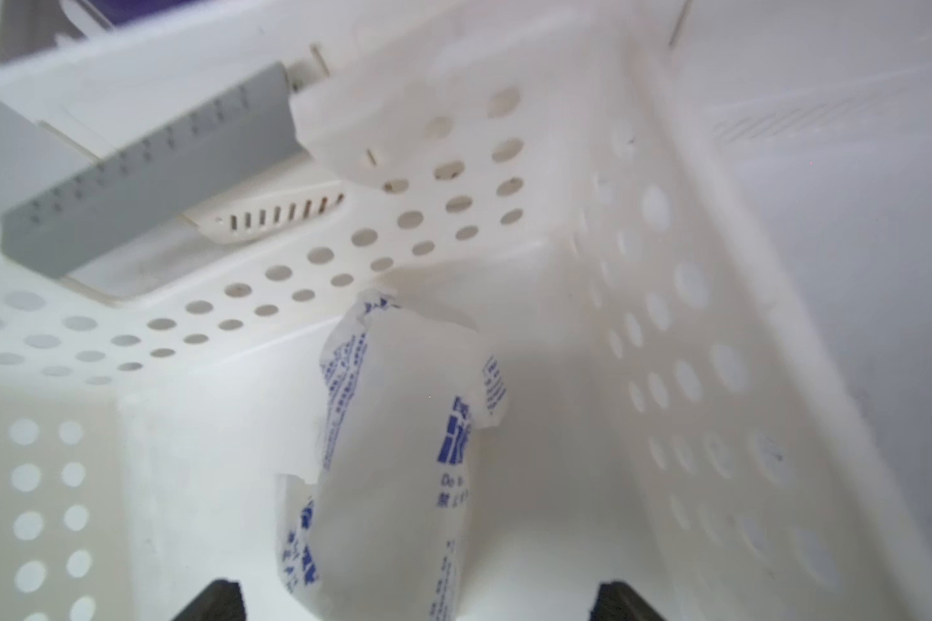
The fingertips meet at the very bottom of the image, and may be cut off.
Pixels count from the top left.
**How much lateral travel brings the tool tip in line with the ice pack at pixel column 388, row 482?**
left 0.006 metres

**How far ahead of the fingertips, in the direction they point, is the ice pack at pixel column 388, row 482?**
around 0.022 metres

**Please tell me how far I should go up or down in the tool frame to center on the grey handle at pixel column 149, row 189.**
up 0.075 metres

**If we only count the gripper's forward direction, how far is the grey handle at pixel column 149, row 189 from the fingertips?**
around 0.045 metres

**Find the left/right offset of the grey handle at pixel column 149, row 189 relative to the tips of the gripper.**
left 0.063 metres

